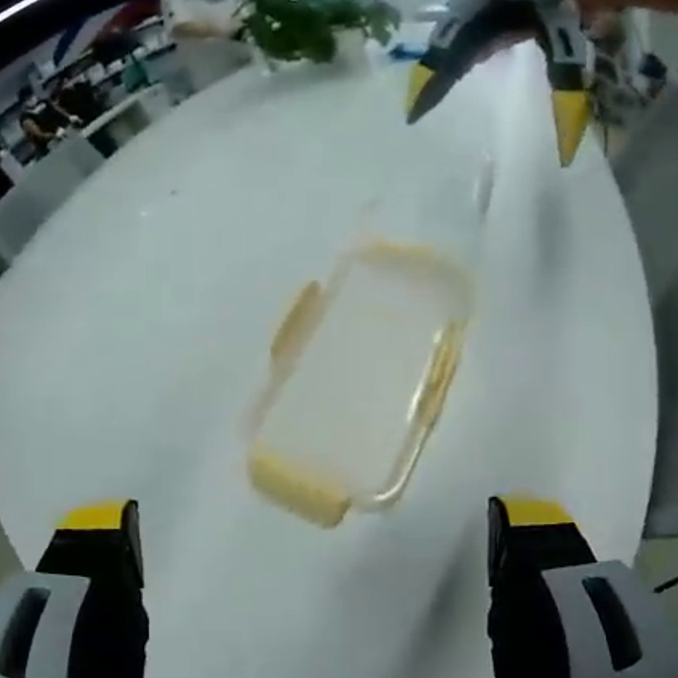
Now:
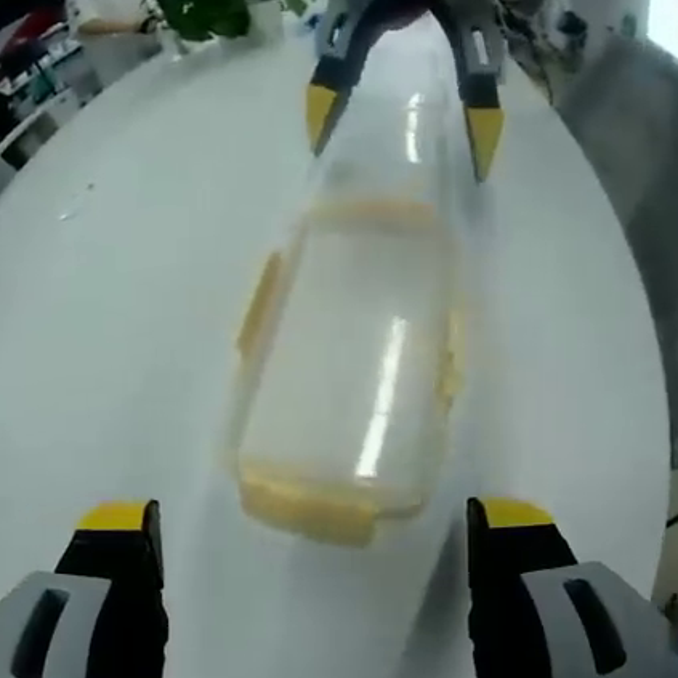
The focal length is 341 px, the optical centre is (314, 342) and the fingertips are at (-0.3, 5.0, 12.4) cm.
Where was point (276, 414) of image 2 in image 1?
[289, 413]
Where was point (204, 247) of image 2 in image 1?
[261, 263]
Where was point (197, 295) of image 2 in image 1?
[247, 305]
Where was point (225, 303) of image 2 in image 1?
[268, 316]
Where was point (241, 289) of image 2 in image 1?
[284, 305]
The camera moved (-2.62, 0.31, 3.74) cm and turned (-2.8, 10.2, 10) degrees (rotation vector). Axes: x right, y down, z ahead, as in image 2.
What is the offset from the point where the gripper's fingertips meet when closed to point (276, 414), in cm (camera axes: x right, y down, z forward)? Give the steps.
Match in image 1: (289, 413)
Lens distortion: small
With the camera's turn undone = (289, 413) rotated by (2.8, -10.2, -10) degrees = (239, 406)
Shift in x = 239 − 276 = -37 px
Pixels from centre = 239 − 314 = -75 px
Depth = (focal length × move right − pixels from centre × move ahead) / shift = (341 × (-2.62) − (-75) × 3.74) / (-37) = (-893.42 − (-280.5)) / (-37) = -612.92 / (-37) = 16.6 cm
Right of the camera = (x − centre x) × depth / focal length = (276 − 314) × 16.6 / 341 = -1.8 cm
Down from the camera = (y − centre y) × depth / focal length = (414 − 342) × 16.6 / 341 = 3.5 cm
From the fingertips = (right, down, depth) − fingertips = (-1.8, 3.5, 16.6) − (-0.3, 5.0, 12.4) = (-1.5, -1.5, 4.2) cm
Between the fingers? no
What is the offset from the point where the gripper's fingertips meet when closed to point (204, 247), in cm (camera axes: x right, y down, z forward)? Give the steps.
Match in image 1: (261, 263)
Lens distortion: too large to triangulate
Depth by eye ≈ 24.3 cm
Right of the camera ≈ -8.4 cm
Down from the camera ≈ -7.2 cm
From the fingertips = (right, down, depth) − fingertips = (-8.4, -7.2, 24.3) − (-0.3, 5.0, 12.4) = (-8.1, -12.2, 11.9) cm
Between the fingers? no
